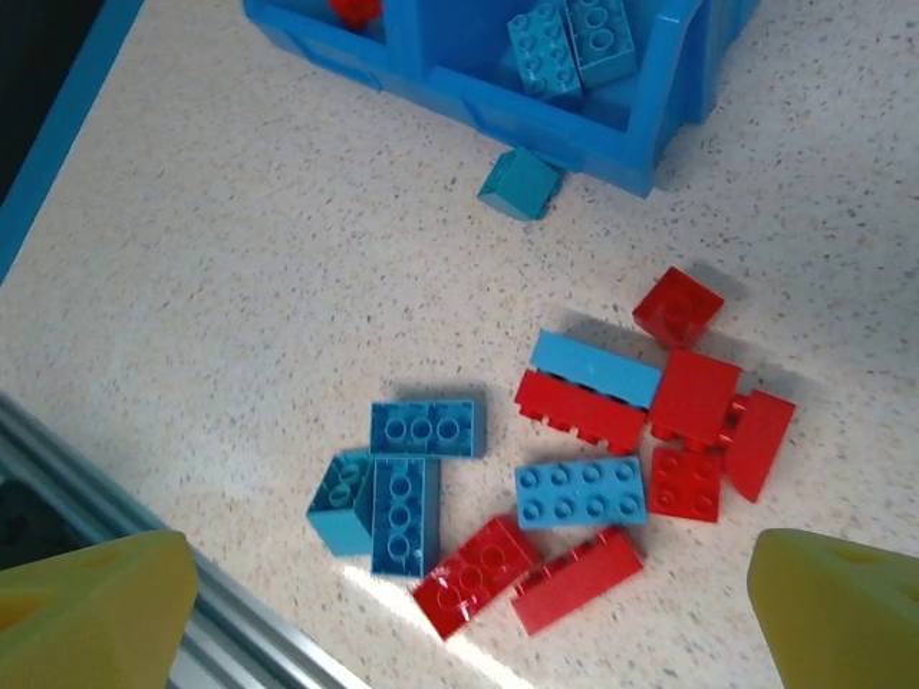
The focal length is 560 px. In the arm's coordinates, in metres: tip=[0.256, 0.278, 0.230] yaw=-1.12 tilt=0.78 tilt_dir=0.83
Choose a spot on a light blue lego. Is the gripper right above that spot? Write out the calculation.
Light blue lego: at (618, 376)
Where the gripper would land: (608, 516)
Offset right in the image ≈ 0.011 m
Offset up in the image ≈ 0.066 m
Image right, in the arm's axes = (cos(yaw), sin(yaw)) = (cos(-1.12), sin(-1.12)) = (0.436, -0.900)
Image up, in the arm's axes = (-sin(yaw), cos(yaw)) = (0.900, 0.436)
Move = offset right · image right + offset up · image up = 0.011 · (0.436, -0.900) + 0.066 · (0.900, 0.436) = (0.064, 0.019) m
Target = tip + move = (0.256, 0.278) + (0.064, 0.019) = (0.320, 0.297) m
Length of the move = √(0.064² + 0.019²) = 0.067 m
Lined up (within 0.02 m)? 0.067 ≥ 0.02, so no
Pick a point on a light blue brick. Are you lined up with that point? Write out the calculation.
Light blue brick: at (598, 22)
Where the gripper would land: (608, 516)
Offset right in the image ≈ 0.016 m
Offset up in the image ≈ 0.285 m
Image right, in the arm's axes = (cos(yaw), sin(yaw)) = (cos(-1.12), sin(-1.12)) = (0.436, -0.900)
Image up, in the arm's axes = (-sin(yaw), cos(yaw)) = (0.900, 0.436)
Move = offset right · image right + offset up · image up = 0.016 · (0.436, -0.900) + 0.285 · (0.900, 0.436) = (0.263, 0.110) m
Target = tip + move = (0.256, 0.278) + (0.263, 0.110) = (0.519, 0.388) m
Length of the move = √(0.263² + 0.110²) = 0.285 m
Lined up (within 0.02 m)? 0.285 ≥ 0.02, so no
